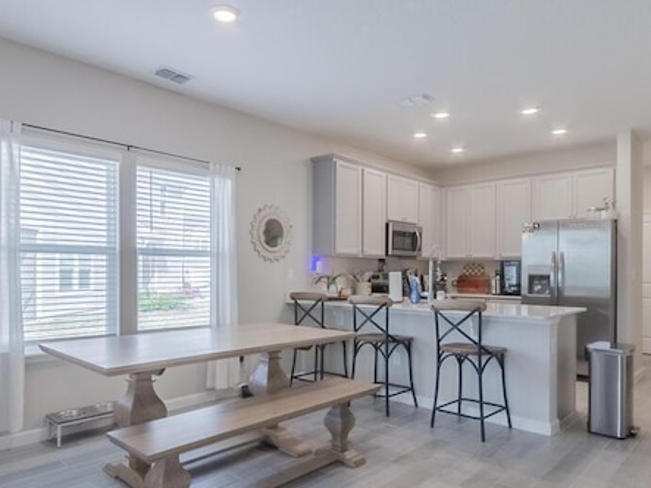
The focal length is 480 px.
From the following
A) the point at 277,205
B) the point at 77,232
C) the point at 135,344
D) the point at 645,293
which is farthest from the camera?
the point at 645,293

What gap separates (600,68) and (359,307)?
272 cm

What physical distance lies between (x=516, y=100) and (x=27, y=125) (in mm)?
3854

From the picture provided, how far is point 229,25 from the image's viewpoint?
119 inches

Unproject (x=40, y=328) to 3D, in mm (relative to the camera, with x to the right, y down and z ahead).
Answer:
(-2003, 598, 3334)

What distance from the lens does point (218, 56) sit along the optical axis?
347cm

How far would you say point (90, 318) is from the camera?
11.8 ft

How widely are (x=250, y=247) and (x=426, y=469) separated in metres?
2.65

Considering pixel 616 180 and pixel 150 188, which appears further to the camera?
pixel 616 180

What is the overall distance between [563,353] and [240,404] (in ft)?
8.59

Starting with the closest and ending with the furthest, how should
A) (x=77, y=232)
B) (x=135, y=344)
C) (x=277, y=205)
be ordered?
(x=135, y=344)
(x=77, y=232)
(x=277, y=205)

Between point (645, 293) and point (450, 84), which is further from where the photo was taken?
point (645, 293)

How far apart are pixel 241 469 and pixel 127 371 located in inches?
44.2

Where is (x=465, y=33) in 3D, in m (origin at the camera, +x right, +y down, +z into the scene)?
(0.87, -1.30, 3.09)

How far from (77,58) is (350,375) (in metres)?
3.53

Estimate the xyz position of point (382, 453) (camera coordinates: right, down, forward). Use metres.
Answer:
(0.37, 1.37, 3.08)

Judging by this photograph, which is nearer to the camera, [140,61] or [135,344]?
[135,344]

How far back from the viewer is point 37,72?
339cm

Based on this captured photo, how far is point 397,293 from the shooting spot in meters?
4.76

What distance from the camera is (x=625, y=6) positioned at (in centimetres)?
275

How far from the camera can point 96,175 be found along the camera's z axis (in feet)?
12.1

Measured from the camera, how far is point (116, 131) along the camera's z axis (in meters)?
3.80

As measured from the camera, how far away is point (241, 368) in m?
4.44
